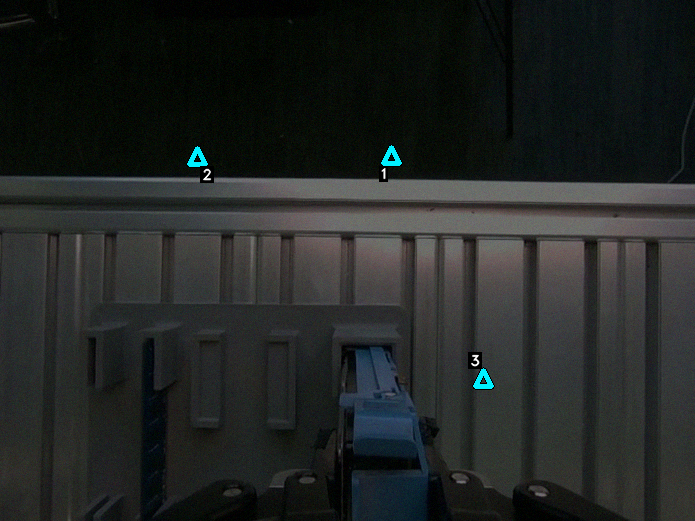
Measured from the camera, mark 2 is 110.0 centimeters away.
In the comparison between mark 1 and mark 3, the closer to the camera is mark 3.
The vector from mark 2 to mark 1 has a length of 49.8 centimeters.
